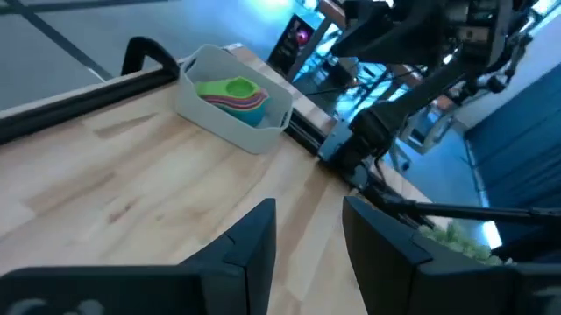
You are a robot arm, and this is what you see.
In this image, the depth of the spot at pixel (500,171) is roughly three hundred thirty-one centimetres.
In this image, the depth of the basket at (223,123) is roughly forty-nine centimetres.
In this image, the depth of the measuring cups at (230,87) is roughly fifty centimetres.
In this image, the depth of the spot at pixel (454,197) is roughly two hundred ninety-three centimetres.
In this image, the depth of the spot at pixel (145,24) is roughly two hundred twenty-three centimetres.
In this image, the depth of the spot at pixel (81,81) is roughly one hundred fifty-seven centimetres.
